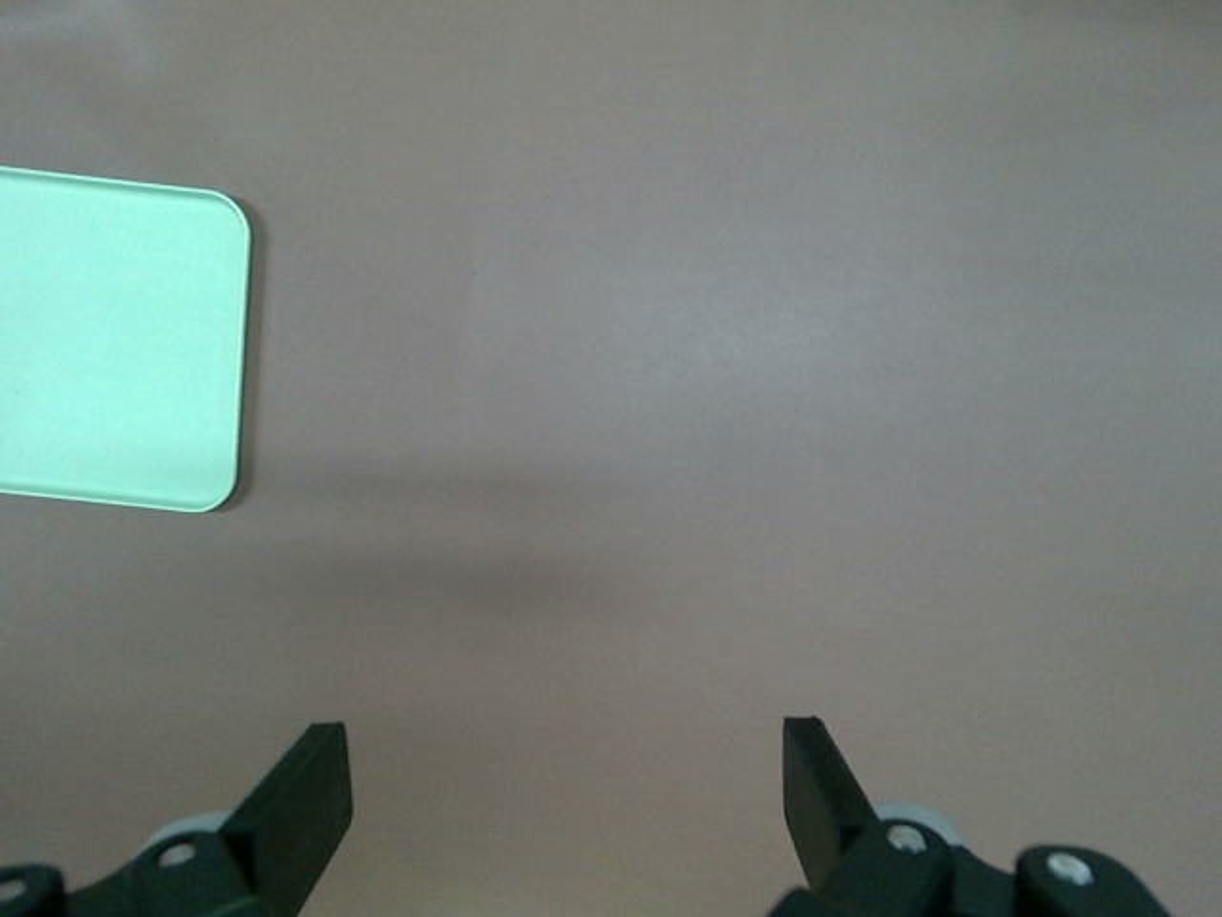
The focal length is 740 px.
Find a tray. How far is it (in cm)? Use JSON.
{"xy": [125, 276], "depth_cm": 61.1}
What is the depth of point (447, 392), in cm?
62.3
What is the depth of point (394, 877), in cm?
66.8
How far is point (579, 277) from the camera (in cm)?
61.2
